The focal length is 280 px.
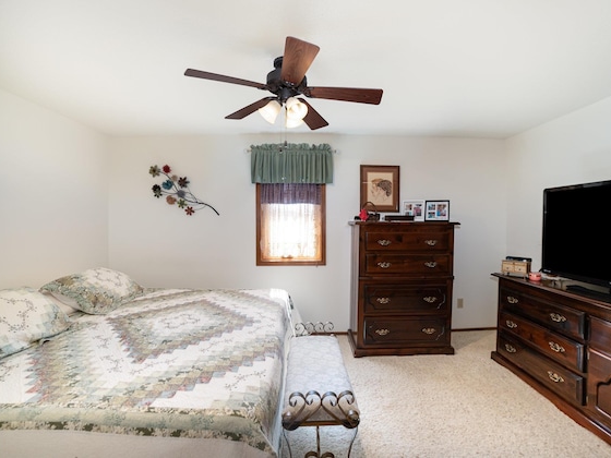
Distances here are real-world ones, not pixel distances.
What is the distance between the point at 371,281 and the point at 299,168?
4.97 ft

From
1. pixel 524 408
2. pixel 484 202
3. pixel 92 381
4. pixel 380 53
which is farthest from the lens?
pixel 484 202

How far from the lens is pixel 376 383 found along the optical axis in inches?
92.7

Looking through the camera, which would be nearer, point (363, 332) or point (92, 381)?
point (92, 381)

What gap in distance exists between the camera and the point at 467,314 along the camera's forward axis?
11.1ft

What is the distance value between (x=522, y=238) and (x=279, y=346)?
3.05 metres

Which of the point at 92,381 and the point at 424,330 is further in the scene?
the point at 424,330

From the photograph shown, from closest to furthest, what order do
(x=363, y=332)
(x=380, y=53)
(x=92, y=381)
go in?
(x=92, y=381), (x=380, y=53), (x=363, y=332)

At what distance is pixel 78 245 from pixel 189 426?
281 centimetres

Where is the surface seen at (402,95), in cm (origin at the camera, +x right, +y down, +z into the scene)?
(80, -109, 221)

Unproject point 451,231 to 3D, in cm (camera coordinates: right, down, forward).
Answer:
(152, 3, 277)

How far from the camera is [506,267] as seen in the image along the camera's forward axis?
8.34ft

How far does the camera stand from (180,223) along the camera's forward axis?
11.2ft

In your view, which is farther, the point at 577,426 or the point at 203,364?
the point at 577,426

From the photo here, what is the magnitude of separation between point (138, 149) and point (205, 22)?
2436 mm

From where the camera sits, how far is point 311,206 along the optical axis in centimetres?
337

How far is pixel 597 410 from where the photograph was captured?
169 cm

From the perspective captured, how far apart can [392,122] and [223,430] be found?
2.87 meters

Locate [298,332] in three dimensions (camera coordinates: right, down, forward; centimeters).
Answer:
(-6, 105, 283)

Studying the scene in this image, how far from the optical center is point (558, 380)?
1952 mm

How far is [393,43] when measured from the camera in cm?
156

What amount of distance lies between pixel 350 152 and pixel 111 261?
3151 mm

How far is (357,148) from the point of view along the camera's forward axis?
3.33 metres
